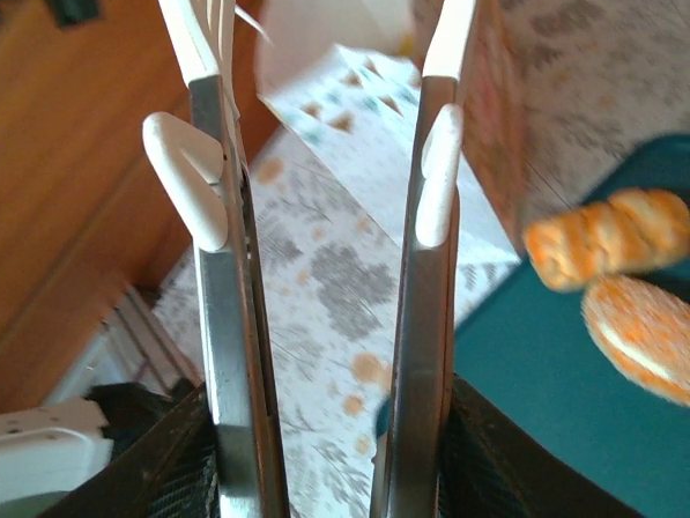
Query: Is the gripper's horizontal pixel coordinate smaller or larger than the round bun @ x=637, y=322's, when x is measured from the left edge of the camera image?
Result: Smaller
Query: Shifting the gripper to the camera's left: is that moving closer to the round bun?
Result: No
